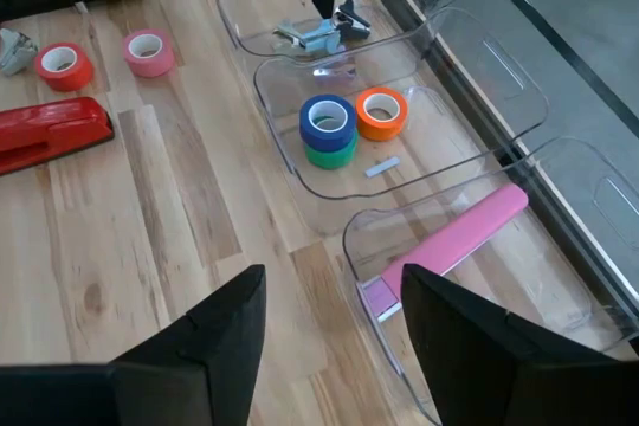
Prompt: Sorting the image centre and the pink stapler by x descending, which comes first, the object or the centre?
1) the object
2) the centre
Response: 1) the object

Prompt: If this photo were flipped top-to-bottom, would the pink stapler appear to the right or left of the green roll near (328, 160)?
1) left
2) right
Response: 2) right

